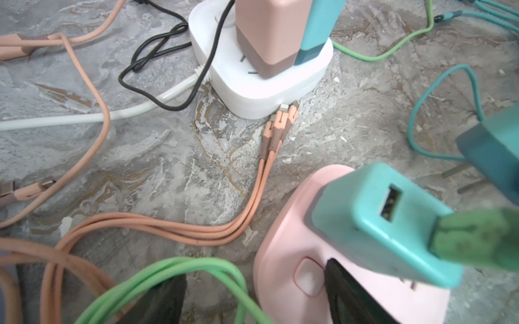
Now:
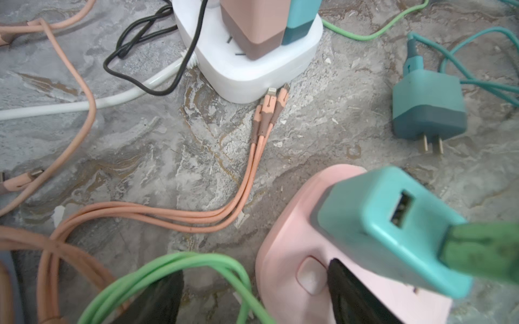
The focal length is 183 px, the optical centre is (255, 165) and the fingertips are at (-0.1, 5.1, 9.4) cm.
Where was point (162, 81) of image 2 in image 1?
[175, 95]
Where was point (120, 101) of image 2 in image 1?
[133, 114]
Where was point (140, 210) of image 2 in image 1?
[147, 222]
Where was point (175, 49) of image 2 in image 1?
[188, 65]
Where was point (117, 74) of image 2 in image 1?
[131, 88]
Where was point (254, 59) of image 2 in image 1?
[266, 78]
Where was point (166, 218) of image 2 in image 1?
[173, 231]
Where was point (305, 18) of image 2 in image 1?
[318, 41]
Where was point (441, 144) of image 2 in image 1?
[448, 164]
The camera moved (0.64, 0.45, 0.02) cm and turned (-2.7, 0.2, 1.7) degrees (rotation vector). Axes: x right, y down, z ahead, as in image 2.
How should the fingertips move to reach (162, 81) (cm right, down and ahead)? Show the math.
In image 1: (175, 95)
Lens distortion: small
With the camera's turn undone = (175, 95) rotated by (2.7, -0.2, -1.7) degrees = (170, 87)
Parallax in x = 170 - 162 = 8 px, too small to triangulate
Depth ~ 13.7 cm
Right of the camera ~ -6.9 cm
Down from the camera ~ -5.9 cm
From the fingertips = (right, down, depth) - fingertips = (-6.9, -5.9, 13.7) - (-0.1, 5.1, 9.4) = (-6.8, -11.0, 4.3) cm
Between the fingers? no
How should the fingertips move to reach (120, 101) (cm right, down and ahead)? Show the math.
In image 1: (133, 114)
Lens distortion: small
With the camera's turn undone = (133, 114) rotated by (2.7, -0.2, -1.7) degrees = (129, 108)
Parallax in x = 129 - 120 = 9 px, too small to triangulate
Depth ~ 13.3 cm
Right of the camera ~ -9.8 cm
Down from the camera ~ -4.4 cm
From the fingertips = (right, down, depth) - fingertips = (-9.8, -4.4, 13.3) - (-0.1, 5.1, 9.4) = (-9.7, -9.5, 3.9) cm
Between the fingers? no
